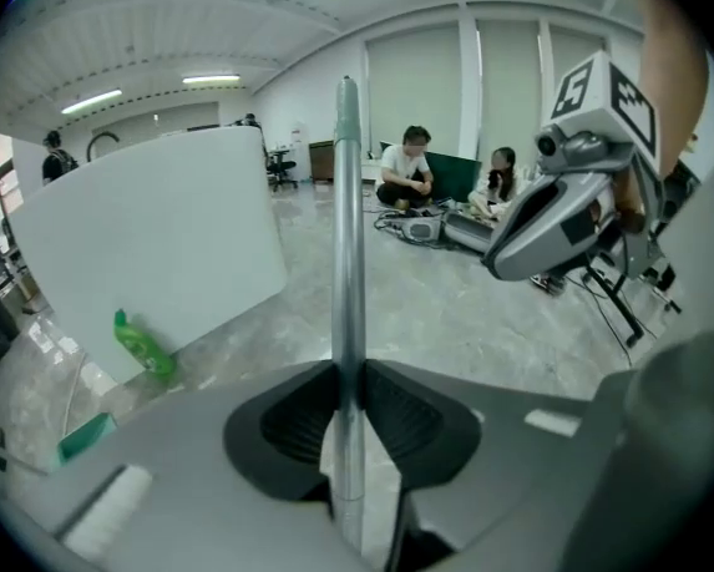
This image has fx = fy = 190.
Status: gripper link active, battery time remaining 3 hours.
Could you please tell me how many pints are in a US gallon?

8 pints

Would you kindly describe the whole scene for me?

This is a wide-angle view of a bright indoor room with a shiny grey floor, where a gripper in the foreground holds a metal pole. Two people sit on the floor near some equipment and cables, while a second hand-held device with black-and-white markers appears on the right. A large white surface and a green bottle are on the left.

Would you say point (280, 269) or point (282, 241) is farther from the camera?

It would be point (282, 241).

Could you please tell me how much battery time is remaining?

3 hours

Guess how far the floor near (383, 271) is from the lens. Round it.

It's about 32 inches away.

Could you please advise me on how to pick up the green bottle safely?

Grip it gently around the body and keep it upright so that nothing leaks out.

What's the distance to point (257, 156) from the camera position? Round it.

Approximately 18 inches.

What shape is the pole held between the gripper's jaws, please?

Long, straight and cylindrical

